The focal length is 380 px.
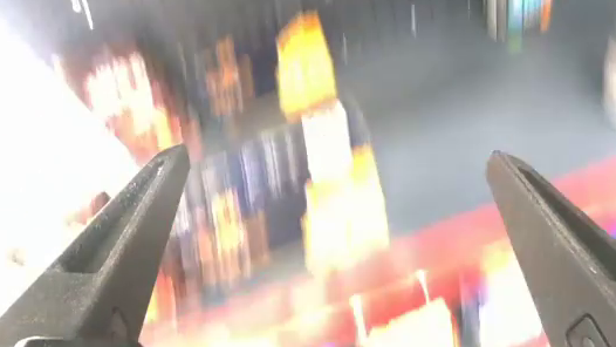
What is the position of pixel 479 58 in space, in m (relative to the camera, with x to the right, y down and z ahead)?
(0.180, -0.121, 0.407)

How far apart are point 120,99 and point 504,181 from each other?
39.7 centimetres

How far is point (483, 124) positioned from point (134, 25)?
1.147 ft

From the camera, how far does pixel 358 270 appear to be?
11.27 inches

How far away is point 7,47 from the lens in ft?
1.282

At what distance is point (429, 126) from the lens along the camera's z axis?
363 millimetres

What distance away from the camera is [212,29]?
0.408 meters

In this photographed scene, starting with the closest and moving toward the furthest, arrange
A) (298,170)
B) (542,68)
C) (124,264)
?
(124,264) → (298,170) → (542,68)

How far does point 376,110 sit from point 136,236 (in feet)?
1.110

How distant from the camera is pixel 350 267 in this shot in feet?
0.948

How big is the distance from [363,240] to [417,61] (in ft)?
0.765

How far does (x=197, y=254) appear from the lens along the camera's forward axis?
0.274m

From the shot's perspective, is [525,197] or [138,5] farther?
[138,5]

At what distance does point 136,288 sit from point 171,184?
0.105 feet

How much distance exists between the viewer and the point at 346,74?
1.475 ft

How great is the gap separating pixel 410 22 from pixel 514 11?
0.115 m

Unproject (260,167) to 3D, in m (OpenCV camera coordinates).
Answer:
(-0.028, -0.004, 0.234)

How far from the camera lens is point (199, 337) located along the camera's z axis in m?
0.292

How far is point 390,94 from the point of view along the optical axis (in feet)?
1.333

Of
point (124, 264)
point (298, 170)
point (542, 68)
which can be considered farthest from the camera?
point (542, 68)

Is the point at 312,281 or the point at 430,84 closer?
the point at 312,281

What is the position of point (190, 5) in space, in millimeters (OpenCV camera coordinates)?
(-118, -169, 393)

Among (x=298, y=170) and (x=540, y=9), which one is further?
(x=540, y=9)
